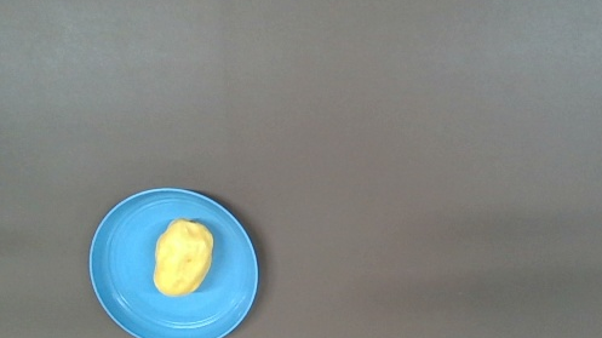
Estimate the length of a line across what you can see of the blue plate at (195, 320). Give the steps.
True size: about 19.9 cm
Edges: (90, 267), (257, 267)
Apparent size = 257 - 90 = 167 px
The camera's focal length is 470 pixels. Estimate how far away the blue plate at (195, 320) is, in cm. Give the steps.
Depth = focal length * true size / apparent size = 470 * 19.9 / 167 = 56.0 cm
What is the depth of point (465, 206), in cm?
55.1
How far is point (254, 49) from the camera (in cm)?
51.3
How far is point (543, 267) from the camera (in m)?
0.566
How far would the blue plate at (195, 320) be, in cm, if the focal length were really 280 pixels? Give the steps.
Depth = focal length * true size / apparent size = 280 * 19.9 / 167 = 33.4 cm
